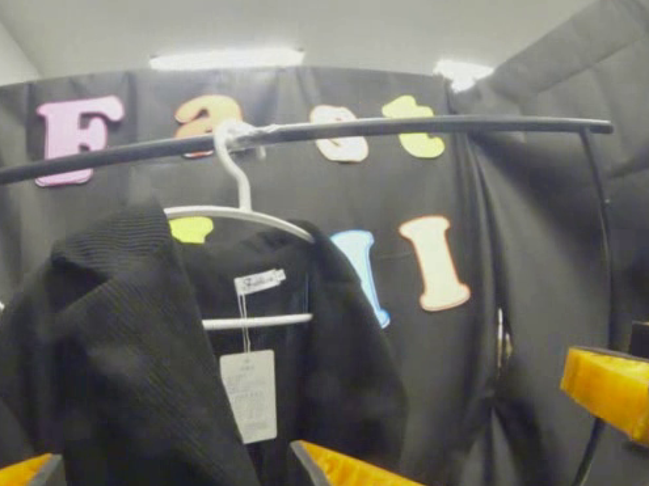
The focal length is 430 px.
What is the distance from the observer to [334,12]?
7.645 ft

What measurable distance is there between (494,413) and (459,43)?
2.623 m

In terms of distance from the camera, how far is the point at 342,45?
8.698 feet

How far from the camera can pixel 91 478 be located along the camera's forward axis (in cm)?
18.1

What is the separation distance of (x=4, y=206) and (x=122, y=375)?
3.535 feet

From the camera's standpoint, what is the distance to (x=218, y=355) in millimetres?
343

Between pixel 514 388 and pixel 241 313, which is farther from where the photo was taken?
pixel 514 388

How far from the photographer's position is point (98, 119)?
1.124 metres

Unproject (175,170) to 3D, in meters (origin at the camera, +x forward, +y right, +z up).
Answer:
(1.109, -0.412, 0.234)

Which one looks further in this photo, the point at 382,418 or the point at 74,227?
the point at 74,227

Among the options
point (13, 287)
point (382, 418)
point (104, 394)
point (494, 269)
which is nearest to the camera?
point (104, 394)

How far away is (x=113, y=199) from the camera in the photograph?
3.388 feet

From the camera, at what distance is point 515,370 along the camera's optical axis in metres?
1.050

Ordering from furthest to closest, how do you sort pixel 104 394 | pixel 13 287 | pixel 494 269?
pixel 494 269, pixel 13 287, pixel 104 394

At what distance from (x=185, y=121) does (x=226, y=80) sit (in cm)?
24.1

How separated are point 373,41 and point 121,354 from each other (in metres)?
2.947

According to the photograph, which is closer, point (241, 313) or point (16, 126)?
point (241, 313)

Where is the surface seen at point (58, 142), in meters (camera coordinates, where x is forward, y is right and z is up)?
(1.058, -0.789, 0.366)

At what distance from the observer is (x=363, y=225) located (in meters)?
1.157

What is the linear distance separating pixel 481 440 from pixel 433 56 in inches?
107.97

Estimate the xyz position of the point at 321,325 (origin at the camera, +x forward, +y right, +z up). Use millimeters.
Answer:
(389, 0, -87)

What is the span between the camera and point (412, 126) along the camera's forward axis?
1.355 feet

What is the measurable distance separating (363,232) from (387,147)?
1.069 ft
